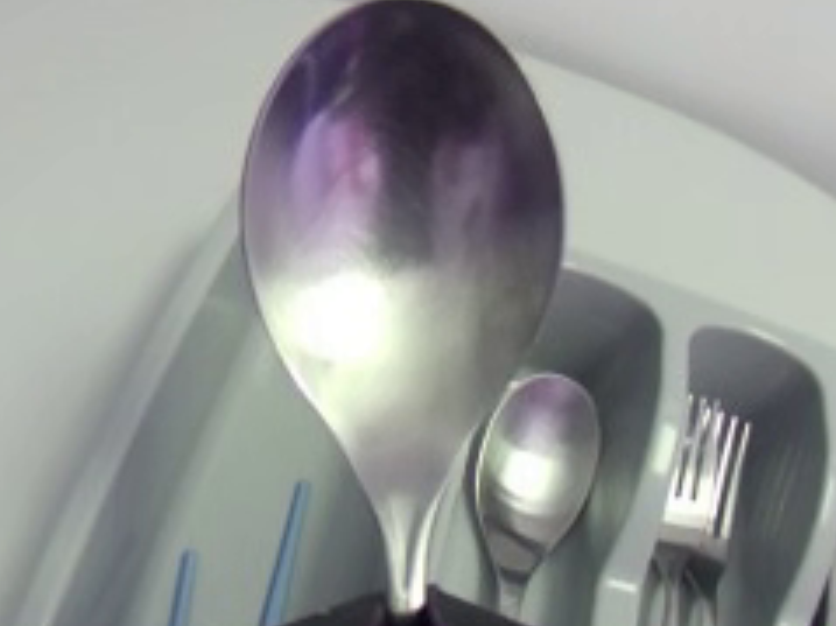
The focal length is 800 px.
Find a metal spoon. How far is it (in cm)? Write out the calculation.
Pixel: (404, 194)
Edges: (282, 355), (563, 229)
Span in the image = √((563 - 282)² + (355 - 229)²) = 308 px
Real span ≈ 3.8 cm
Distance from the camera = focal length · real span / span in the image = 800 · 3.8 / 308 = 9.9 cm
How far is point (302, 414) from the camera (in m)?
0.27
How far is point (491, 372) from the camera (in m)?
0.10
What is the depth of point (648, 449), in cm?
23.7
